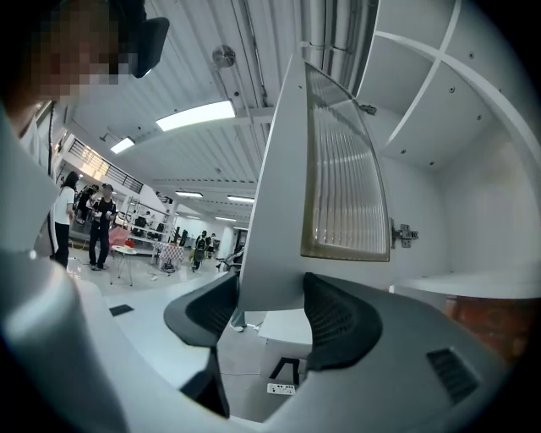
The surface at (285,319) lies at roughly 0.89 meters from the camera.
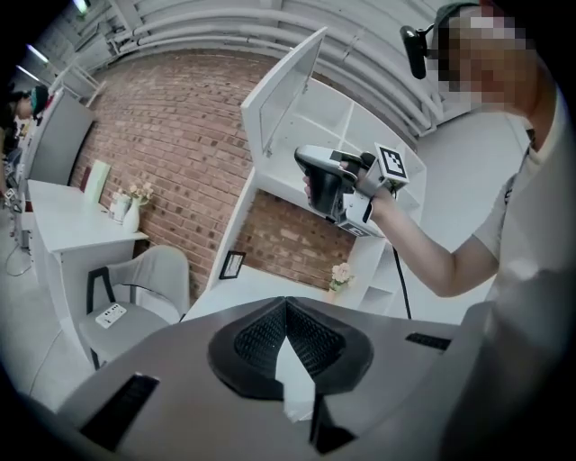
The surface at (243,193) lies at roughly 0.47 meters from the camera.
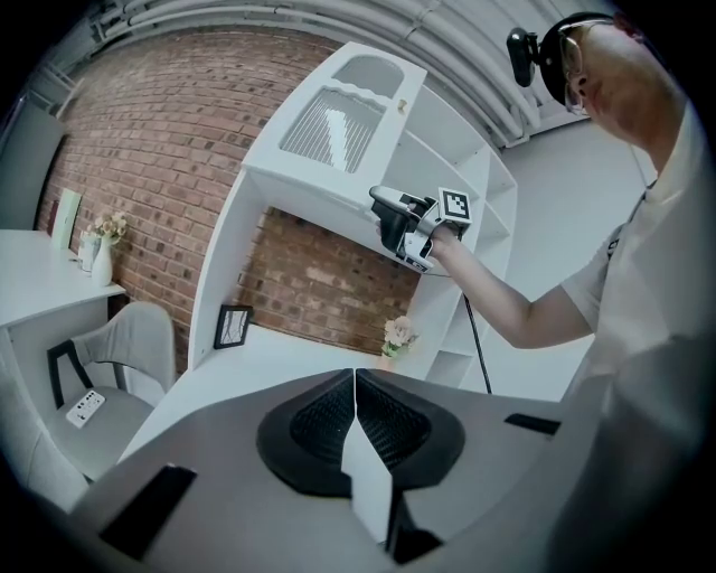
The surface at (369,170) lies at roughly 0.35 meters from the camera.
